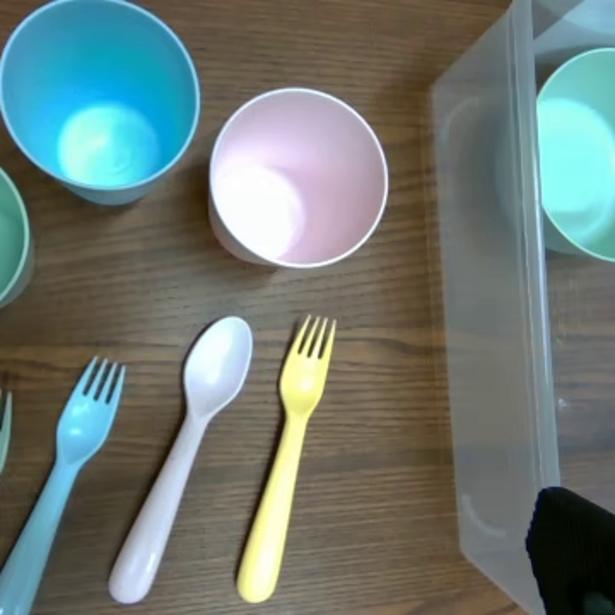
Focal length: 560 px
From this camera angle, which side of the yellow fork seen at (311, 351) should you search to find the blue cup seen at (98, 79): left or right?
left

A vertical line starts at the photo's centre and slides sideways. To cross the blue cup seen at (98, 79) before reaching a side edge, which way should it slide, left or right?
left

